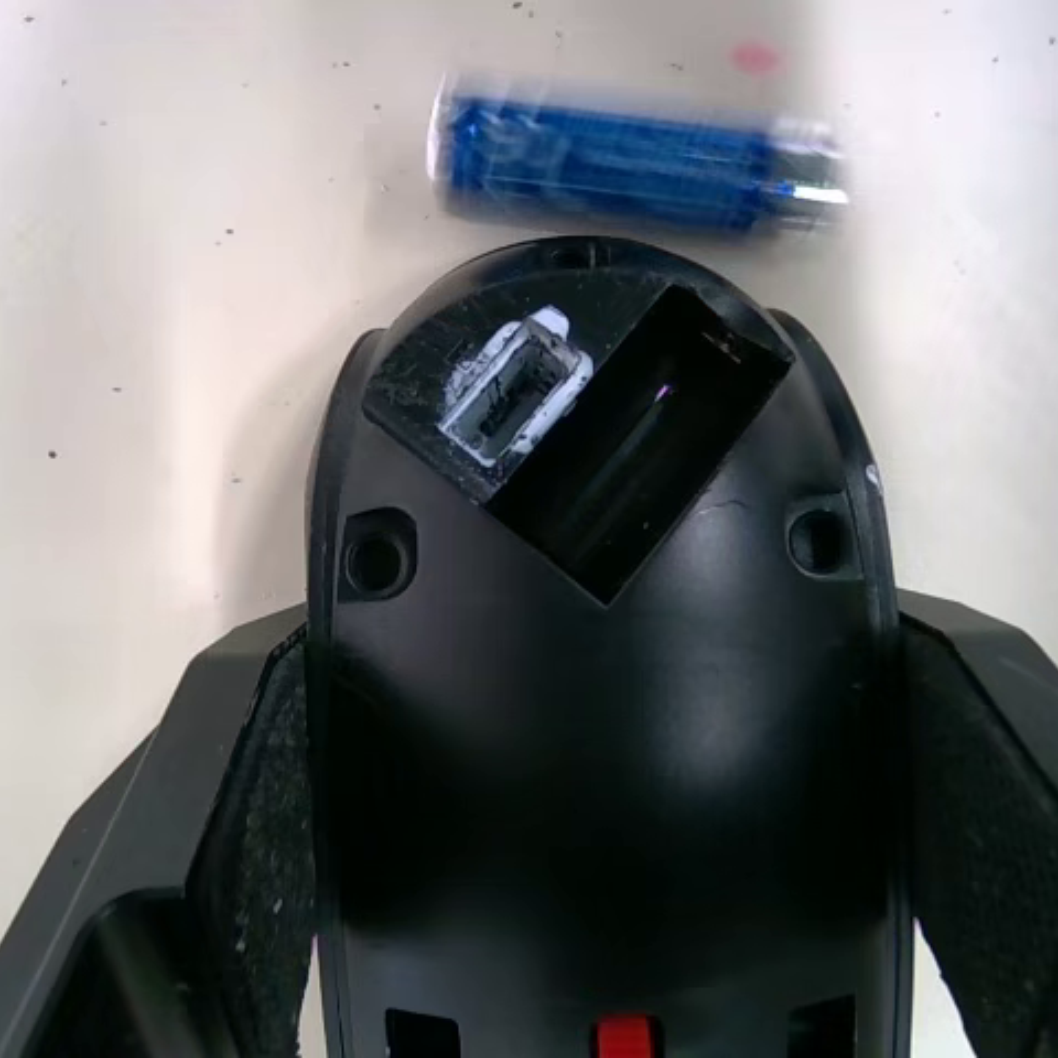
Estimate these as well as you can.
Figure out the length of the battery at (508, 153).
about 5 cm

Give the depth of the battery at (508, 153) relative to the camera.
about 10 cm

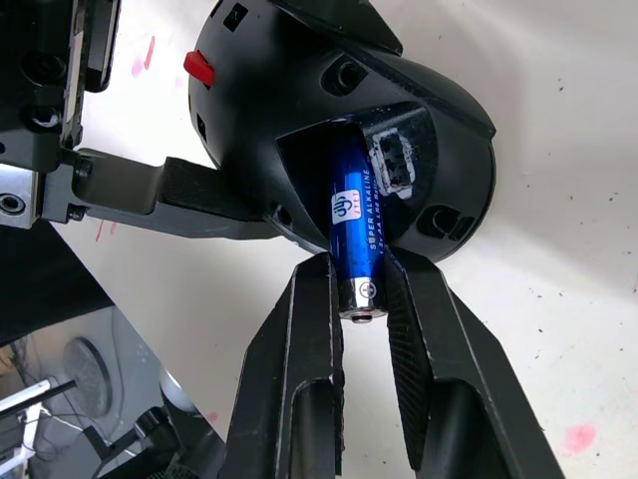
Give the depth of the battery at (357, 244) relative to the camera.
about 10 cm

